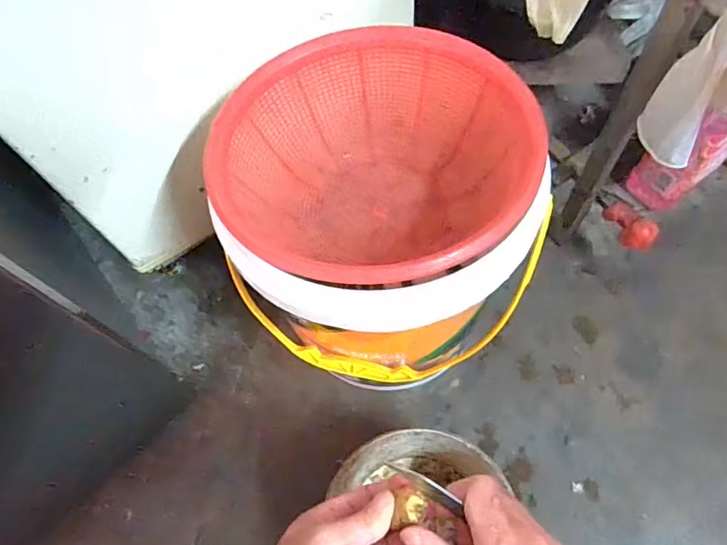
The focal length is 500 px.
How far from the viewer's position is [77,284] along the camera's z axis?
722mm

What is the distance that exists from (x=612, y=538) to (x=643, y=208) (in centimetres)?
52.0

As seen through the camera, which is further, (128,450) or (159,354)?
(159,354)

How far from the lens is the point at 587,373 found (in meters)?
0.71

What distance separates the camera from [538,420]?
0.68 m

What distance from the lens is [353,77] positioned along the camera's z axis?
1.880ft

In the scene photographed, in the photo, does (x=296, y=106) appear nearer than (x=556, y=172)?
Yes

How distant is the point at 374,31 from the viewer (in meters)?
0.55

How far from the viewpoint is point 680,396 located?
2.260ft

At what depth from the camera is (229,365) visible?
2.473 feet

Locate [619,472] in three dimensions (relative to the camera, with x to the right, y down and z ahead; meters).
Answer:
(0.342, 0.267, 0.644)

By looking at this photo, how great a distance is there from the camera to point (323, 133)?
588mm

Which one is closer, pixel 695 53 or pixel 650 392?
pixel 695 53

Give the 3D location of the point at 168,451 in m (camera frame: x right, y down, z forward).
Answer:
(-0.275, 0.254, 0.700)

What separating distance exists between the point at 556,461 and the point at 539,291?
0.824 feet

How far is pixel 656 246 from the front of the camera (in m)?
0.80

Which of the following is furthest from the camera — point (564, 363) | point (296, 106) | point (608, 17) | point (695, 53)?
point (608, 17)

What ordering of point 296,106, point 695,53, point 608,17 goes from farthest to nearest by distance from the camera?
point 608,17, point 296,106, point 695,53

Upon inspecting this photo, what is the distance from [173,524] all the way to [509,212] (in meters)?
0.60

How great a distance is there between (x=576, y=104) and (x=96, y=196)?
822 mm

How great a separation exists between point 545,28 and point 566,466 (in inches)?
21.12

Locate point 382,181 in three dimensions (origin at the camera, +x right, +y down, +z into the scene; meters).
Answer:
(0.022, -0.105, 0.595)

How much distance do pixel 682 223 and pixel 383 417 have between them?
575mm
